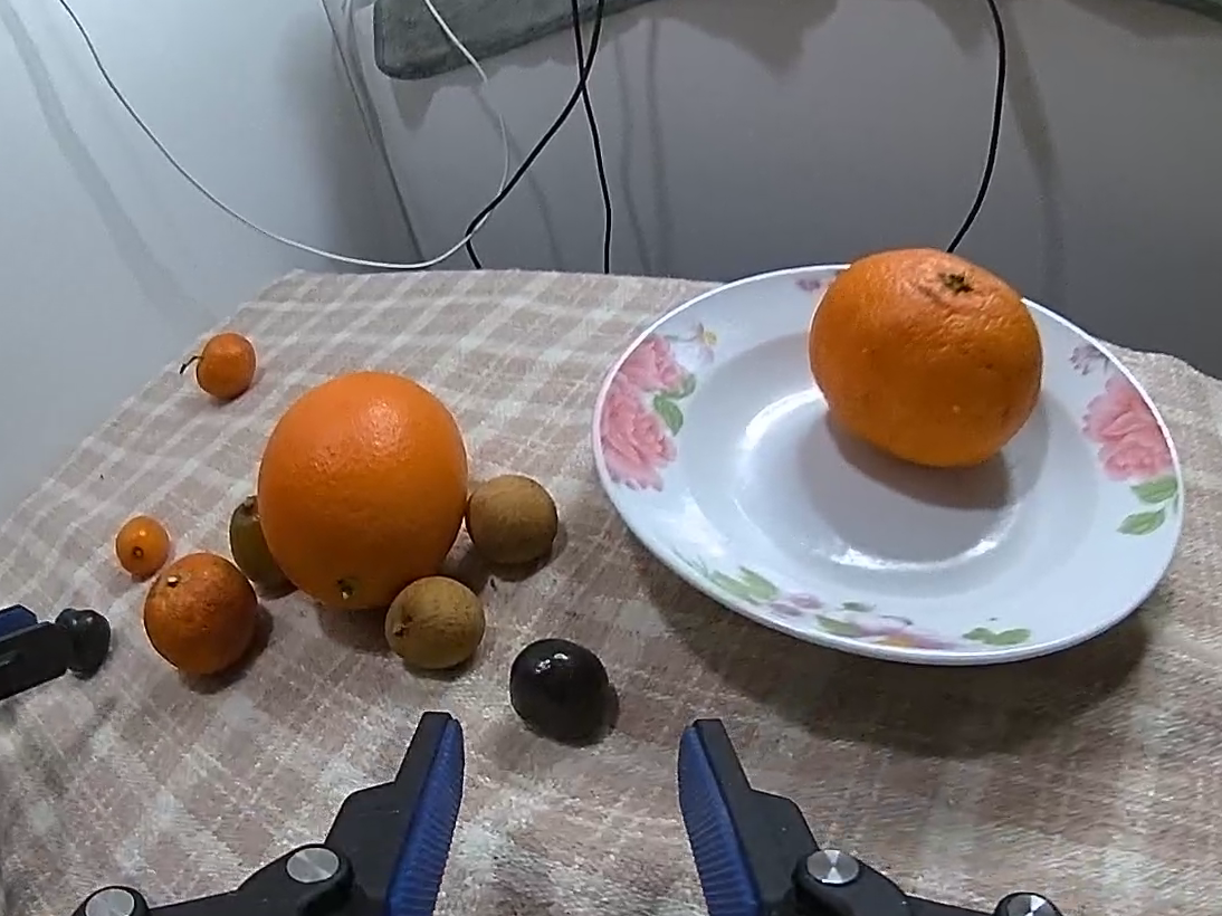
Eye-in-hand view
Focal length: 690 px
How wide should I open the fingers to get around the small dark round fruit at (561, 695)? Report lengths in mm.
24 millimeters
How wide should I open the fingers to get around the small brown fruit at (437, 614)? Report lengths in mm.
27 millimeters
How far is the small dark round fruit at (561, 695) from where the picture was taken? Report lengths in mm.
158 millimeters
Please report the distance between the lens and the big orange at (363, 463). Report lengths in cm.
17.7 centimeters
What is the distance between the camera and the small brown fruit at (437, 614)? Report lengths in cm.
17.8 centimeters
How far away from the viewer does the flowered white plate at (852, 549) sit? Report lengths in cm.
18.1 centimeters
